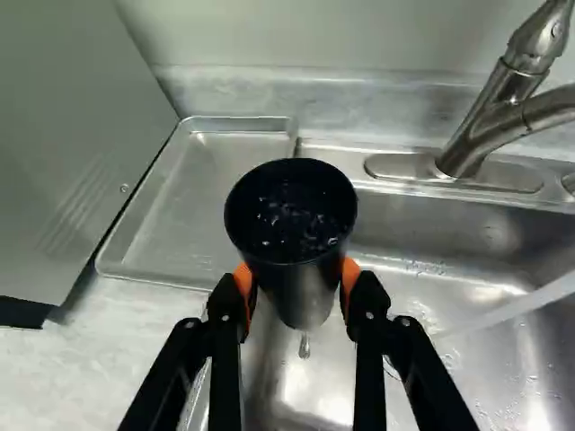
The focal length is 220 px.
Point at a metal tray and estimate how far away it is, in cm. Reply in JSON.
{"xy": [148, 242], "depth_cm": 32.0}
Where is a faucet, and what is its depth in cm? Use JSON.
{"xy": [490, 121], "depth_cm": 23.3}
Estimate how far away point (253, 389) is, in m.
0.357
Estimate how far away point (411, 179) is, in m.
0.336
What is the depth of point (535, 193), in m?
0.313
